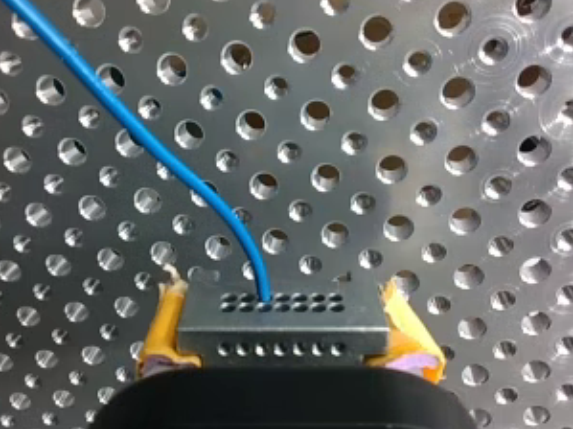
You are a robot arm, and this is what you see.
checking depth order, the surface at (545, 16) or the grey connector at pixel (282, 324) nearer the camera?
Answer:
The grey connector at pixel (282, 324)
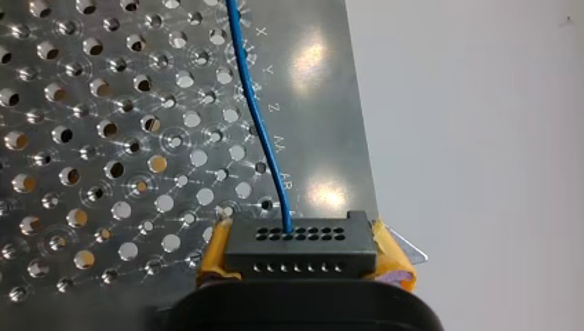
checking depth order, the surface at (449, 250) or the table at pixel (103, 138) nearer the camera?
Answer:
The table at pixel (103, 138)
